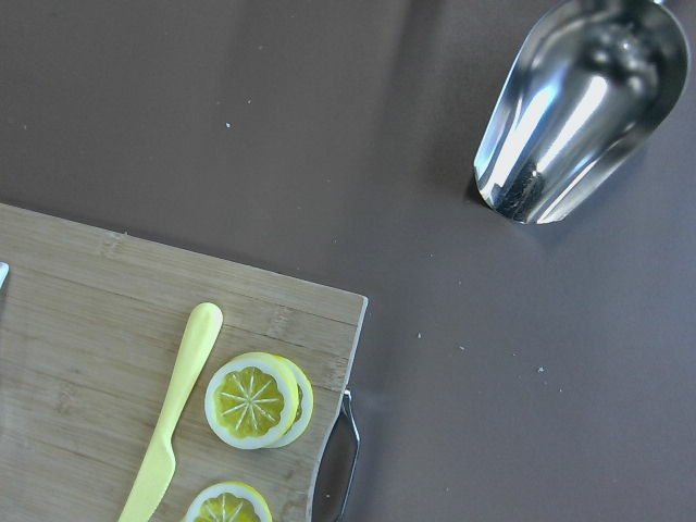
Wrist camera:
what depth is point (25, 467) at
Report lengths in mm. Point (25, 467) sits about 350 mm away.
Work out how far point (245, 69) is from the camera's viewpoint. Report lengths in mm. Depth: 381 mm.
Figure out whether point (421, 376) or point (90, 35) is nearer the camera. I'd say point (421, 376).
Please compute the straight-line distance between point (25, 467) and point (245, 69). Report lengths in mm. Approximately 327 mm.
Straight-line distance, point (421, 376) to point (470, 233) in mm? 104 mm or so.
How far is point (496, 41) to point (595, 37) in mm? Around 67 mm.
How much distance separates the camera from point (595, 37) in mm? 319 mm or so.
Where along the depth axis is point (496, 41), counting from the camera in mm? Roughly 360 mm from the viewpoint.
